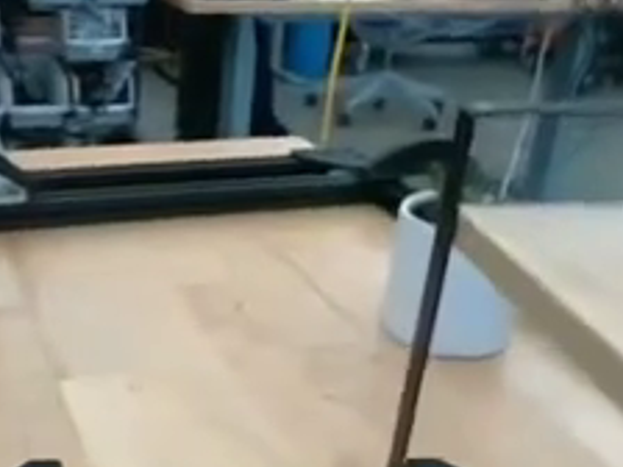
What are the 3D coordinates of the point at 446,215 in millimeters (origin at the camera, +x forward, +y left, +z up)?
(314, -43, 5)

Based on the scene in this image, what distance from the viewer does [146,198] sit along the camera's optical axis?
666 mm

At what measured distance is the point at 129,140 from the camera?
2.364 meters

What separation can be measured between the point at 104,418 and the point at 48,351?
0.239 ft

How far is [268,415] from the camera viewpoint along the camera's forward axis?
445 mm

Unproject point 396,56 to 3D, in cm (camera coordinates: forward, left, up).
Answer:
(501.9, -41.2, 91.1)

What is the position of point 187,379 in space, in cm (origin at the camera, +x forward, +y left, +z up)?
(46.6, 6.5, -7.7)

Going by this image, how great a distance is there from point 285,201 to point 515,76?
14.239ft

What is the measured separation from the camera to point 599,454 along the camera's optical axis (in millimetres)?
454

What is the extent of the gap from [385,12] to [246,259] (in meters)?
1.877

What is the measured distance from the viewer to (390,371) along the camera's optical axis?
0.503m

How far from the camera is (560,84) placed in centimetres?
307.6

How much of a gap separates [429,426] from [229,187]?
0.299 meters

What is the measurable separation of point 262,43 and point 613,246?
2.549 meters

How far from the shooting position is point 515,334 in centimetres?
56.1

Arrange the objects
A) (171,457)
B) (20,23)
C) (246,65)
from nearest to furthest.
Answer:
(171,457) → (20,23) → (246,65)

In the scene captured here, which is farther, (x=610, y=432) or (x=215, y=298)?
(x=215, y=298)

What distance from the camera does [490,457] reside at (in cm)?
43.8

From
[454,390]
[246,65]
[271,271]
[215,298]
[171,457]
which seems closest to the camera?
[171,457]

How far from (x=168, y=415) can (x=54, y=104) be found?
192.3 centimetres

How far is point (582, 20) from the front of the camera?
2896 millimetres

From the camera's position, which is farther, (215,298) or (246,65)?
(246,65)

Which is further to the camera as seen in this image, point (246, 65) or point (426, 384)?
point (246, 65)
